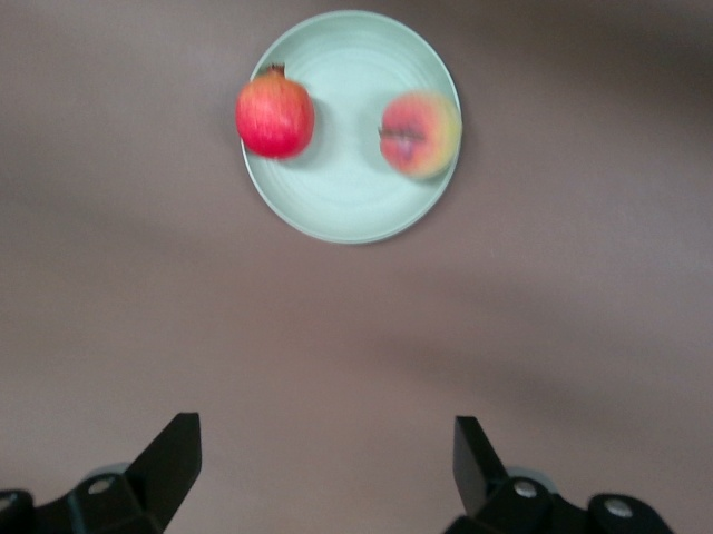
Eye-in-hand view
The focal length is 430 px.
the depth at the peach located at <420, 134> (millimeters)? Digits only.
396
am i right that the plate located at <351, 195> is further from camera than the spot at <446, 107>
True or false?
true
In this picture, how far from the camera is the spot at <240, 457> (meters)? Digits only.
0.563
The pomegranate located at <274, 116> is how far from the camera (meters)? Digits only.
0.386
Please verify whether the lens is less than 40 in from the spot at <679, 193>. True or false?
true
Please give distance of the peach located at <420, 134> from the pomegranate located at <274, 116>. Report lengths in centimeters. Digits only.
13.3
